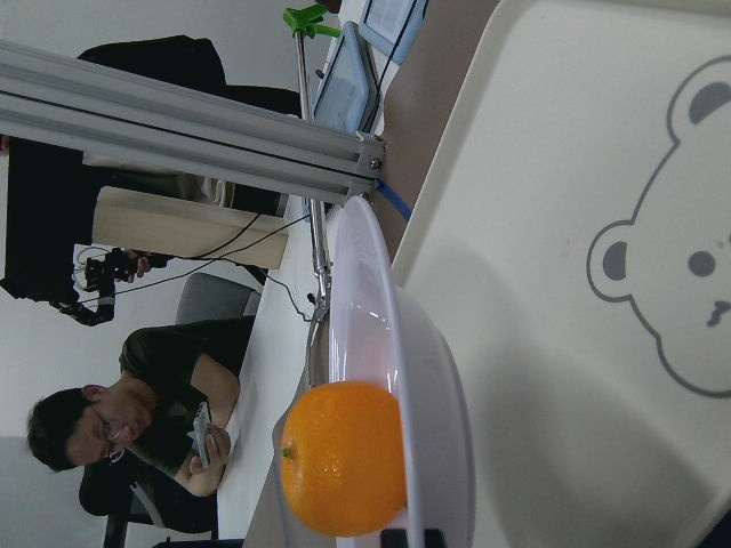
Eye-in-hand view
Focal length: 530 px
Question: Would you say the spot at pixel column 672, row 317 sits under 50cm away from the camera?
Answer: yes

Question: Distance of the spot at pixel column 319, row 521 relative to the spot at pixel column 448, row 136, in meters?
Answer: about 0.257m

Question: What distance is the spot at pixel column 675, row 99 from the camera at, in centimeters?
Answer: about 21.5cm

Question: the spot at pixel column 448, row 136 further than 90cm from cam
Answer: no

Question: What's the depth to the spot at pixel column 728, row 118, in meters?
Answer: about 0.194m

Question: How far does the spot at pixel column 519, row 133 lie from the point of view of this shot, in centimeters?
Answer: about 30.5cm

